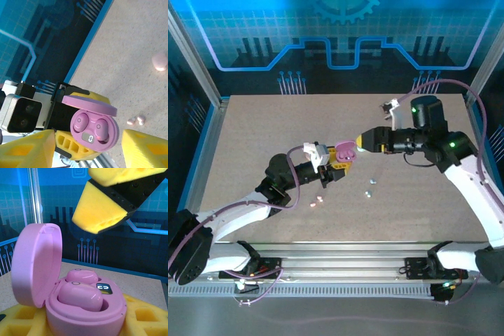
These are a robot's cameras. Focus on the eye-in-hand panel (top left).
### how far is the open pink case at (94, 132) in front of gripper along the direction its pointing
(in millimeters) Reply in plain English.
The along-axis distance from the fingertips to the open pink case at (94, 132) works out to 39 mm.

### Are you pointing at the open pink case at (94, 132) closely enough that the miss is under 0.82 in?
nope

